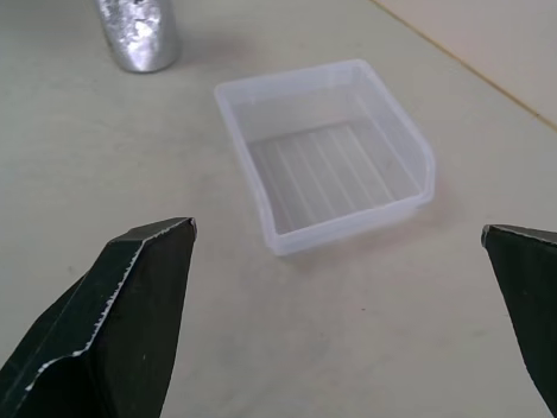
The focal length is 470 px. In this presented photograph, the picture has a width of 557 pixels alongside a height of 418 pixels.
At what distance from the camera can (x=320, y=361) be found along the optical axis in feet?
0.73

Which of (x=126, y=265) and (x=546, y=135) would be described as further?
(x=546, y=135)

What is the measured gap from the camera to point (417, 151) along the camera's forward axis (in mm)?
270

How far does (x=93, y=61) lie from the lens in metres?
0.36

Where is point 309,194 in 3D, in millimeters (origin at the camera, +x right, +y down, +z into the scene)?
(19, -9, 284)

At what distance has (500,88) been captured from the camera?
35.1 cm

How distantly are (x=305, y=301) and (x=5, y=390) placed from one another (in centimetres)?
19.1

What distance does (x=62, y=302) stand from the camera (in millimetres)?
67

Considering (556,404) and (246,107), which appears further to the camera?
(246,107)

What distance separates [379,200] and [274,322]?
0.324ft

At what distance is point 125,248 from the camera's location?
0.07m

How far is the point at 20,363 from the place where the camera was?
60 mm

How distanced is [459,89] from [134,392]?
0.34 meters

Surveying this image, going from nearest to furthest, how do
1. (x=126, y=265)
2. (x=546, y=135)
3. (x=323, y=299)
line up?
(x=126, y=265)
(x=323, y=299)
(x=546, y=135)

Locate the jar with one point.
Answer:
(133,0)

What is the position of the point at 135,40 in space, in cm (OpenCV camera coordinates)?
(-9.9, -11.7, 32.5)

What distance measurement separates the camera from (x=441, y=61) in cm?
37.0

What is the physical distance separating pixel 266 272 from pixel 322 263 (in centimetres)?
3.0
